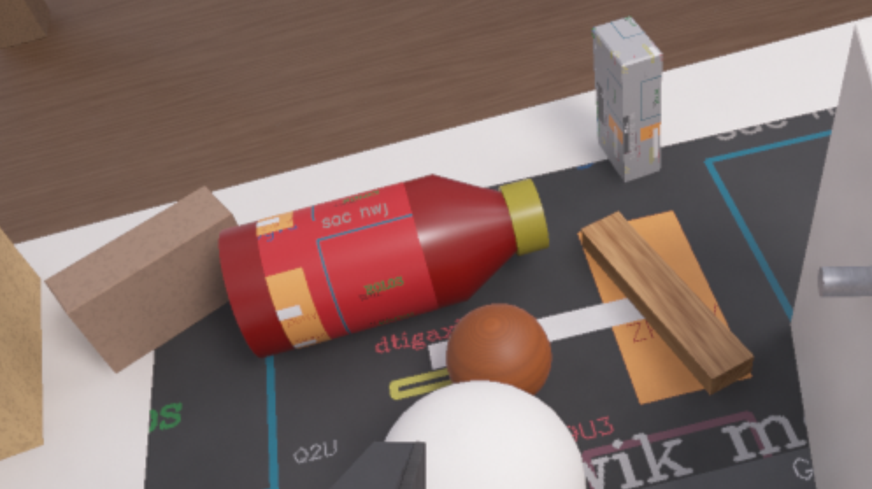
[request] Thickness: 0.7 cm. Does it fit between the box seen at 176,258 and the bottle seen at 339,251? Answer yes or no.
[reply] no
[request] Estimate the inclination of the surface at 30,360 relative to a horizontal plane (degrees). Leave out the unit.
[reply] 90
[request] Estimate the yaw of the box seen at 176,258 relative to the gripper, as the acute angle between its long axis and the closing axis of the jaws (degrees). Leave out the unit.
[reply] 43
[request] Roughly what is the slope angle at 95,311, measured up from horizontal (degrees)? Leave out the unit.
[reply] 90
